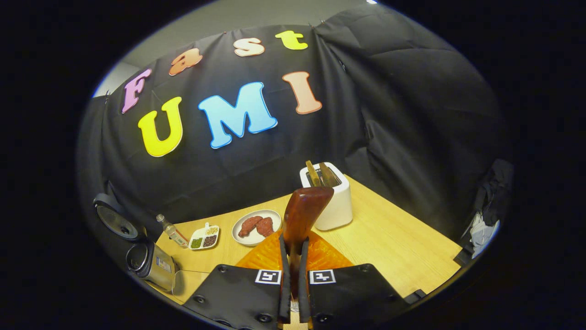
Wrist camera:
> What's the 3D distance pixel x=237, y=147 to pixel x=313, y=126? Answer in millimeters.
approx. 445 millimeters
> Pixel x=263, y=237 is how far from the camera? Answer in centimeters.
approx. 46 centimeters
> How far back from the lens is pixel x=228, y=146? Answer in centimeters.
approx. 72 centimeters
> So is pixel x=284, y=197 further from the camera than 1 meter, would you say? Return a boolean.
false
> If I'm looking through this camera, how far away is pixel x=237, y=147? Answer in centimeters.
approx. 73 centimeters
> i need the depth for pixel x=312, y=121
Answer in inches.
approx. 32 inches
